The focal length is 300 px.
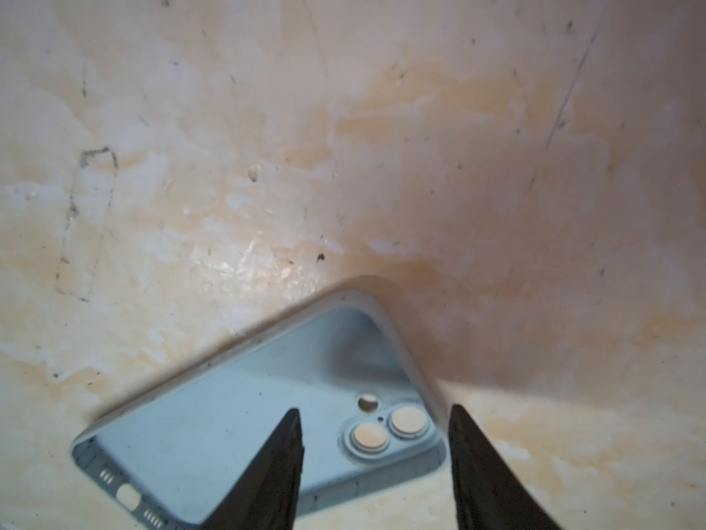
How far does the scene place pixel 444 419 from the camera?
11.3 cm

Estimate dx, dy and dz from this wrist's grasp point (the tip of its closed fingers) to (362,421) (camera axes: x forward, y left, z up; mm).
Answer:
(22, 1, -8)

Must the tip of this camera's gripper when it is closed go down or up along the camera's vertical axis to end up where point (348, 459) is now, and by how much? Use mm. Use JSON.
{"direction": "down", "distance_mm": 27}

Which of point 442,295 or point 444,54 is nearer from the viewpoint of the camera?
point 444,54

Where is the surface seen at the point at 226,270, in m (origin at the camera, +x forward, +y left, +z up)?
(0.104, 0.043, -0.002)

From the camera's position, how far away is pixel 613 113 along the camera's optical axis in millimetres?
74

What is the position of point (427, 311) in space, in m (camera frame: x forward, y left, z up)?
(0.100, -0.026, -0.015)

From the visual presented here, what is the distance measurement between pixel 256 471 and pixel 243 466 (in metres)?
0.08

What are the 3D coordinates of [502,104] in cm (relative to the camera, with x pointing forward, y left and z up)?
(7.6, -4.0, 4.0)

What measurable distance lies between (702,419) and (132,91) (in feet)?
0.71

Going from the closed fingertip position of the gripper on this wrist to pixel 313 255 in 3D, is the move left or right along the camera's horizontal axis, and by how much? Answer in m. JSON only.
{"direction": "left", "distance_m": 0.018}

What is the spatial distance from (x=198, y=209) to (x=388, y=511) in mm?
145

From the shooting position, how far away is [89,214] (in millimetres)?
103

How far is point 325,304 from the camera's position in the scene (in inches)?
4.05

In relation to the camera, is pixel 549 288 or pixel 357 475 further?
pixel 357 475

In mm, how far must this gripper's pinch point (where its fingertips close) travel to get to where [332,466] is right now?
46

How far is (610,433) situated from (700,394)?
0.03 meters

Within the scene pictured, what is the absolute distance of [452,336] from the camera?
4.03 inches

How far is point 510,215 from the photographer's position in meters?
0.09

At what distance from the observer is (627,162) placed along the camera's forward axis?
7.7 cm

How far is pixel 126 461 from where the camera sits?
0.468 ft

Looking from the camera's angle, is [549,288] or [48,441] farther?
[48,441]

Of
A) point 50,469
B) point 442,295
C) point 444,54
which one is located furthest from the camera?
point 50,469

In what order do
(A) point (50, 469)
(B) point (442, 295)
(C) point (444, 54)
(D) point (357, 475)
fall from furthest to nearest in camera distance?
1. (A) point (50, 469)
2. (D) point (357, 475)
3. (B) point (442, 295)
4. (C) point (444, 54)

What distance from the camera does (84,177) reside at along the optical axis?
9.9cm

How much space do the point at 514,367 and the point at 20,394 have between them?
20.2 centimetres
